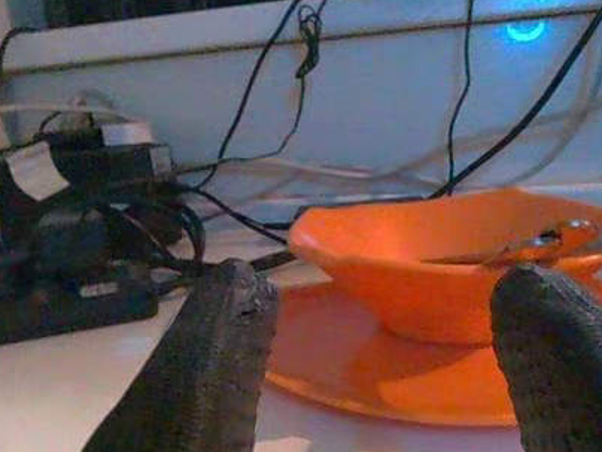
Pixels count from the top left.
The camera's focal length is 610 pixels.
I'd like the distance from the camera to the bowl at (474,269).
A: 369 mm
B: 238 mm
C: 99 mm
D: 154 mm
B: 238 mm
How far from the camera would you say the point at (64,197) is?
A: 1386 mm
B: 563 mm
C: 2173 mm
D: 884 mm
B: 563 mm
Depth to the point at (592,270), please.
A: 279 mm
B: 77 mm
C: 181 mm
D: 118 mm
A: 279 mm
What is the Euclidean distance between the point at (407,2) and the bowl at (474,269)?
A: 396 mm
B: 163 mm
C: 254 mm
A: 396 mm
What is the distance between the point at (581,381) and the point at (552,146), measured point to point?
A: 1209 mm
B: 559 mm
B: 559 mm
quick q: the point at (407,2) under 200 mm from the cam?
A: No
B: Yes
A: No
